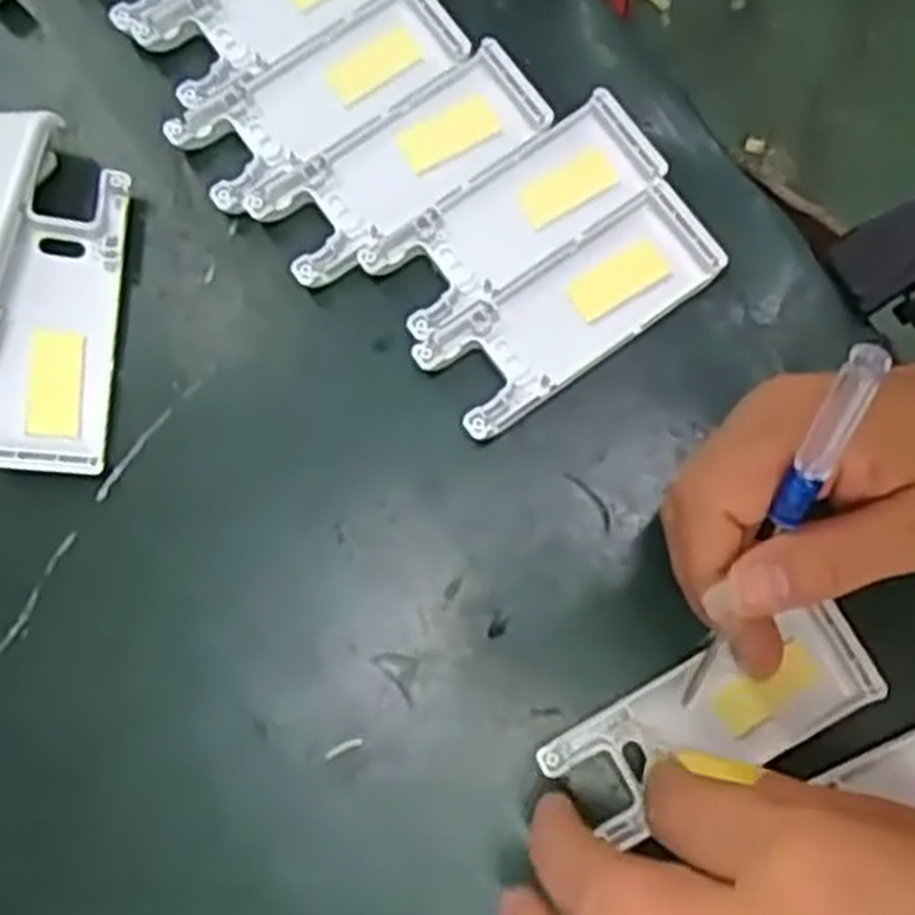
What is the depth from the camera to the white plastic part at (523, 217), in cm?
35.8
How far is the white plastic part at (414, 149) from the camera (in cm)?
36.2
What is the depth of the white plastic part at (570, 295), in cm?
35.3
